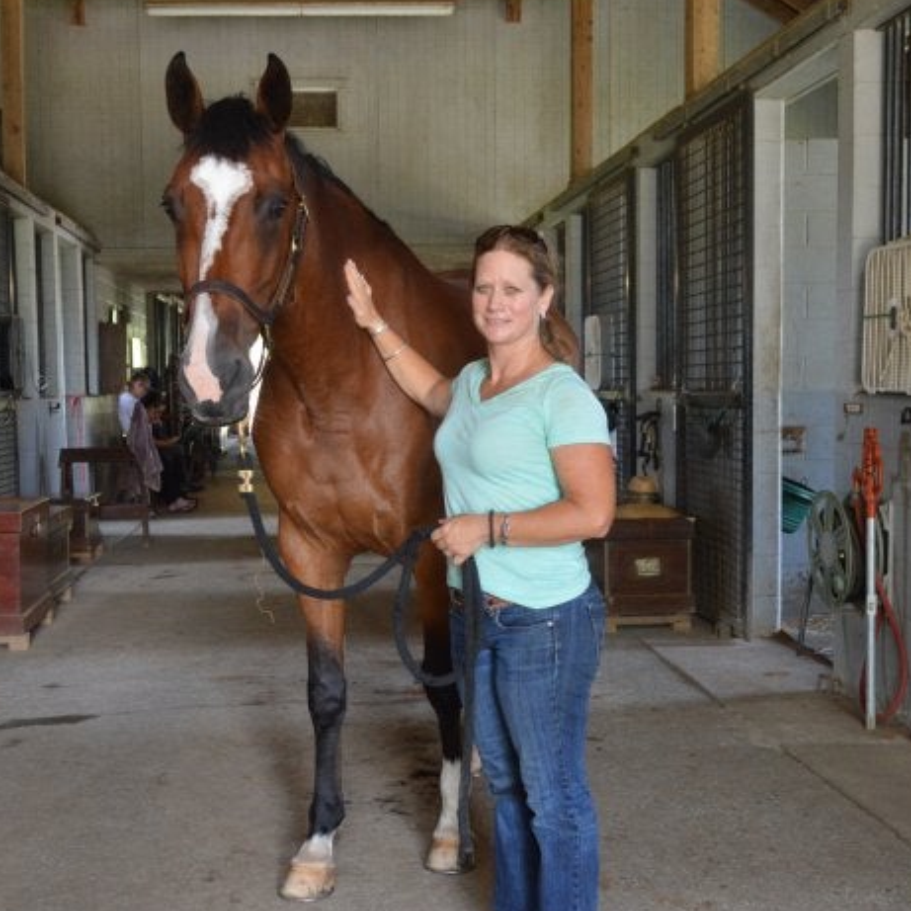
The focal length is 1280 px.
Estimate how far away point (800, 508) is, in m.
6.42
